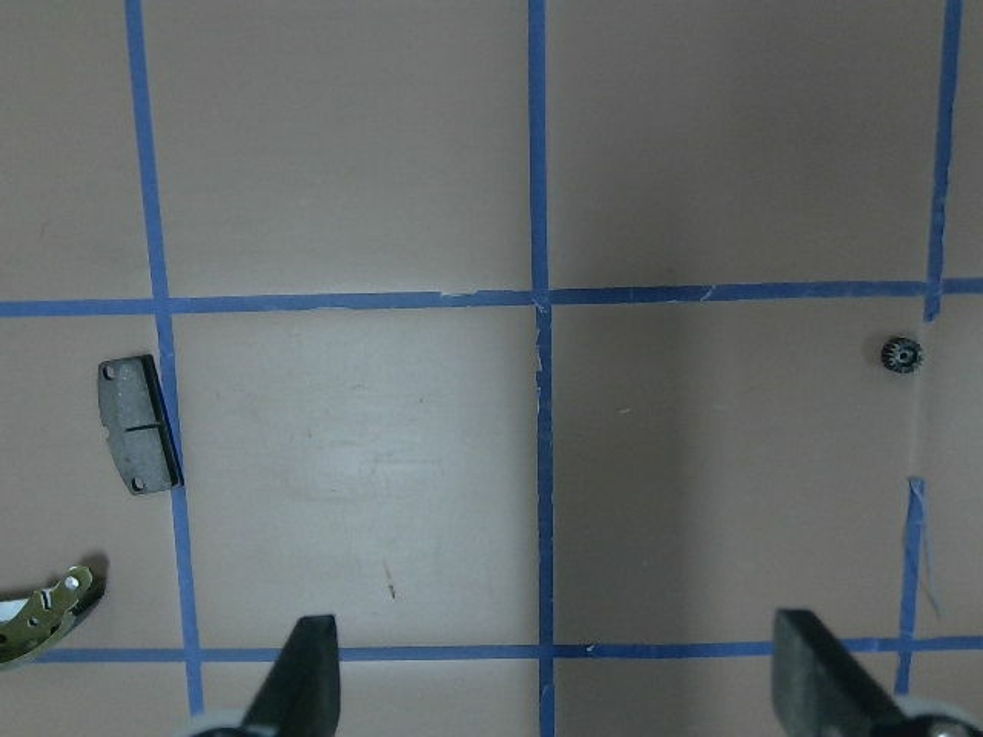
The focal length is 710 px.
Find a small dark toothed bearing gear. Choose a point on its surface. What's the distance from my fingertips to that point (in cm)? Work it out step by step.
Where the fingertips would meet: at (550, 626), depth ≈ 16.0 cm
Small dark toothed bearing gear: at (902, 353), depth ≈ 44.3 cm
Ahead = object depth − fingertip depth = 44.3 − 16.0 = 28.3 cm
Right of the fingertips ≈ 24.1 cm
Down from the fingertips ≈ -6.8 cm
Straight-line distance = √(ahead² + right² + down²) = √(28.3² + 24.1² + (-6.8)²) = 37.8 cm
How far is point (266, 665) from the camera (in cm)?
48.8
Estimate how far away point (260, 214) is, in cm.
43.8
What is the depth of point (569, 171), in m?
0.43
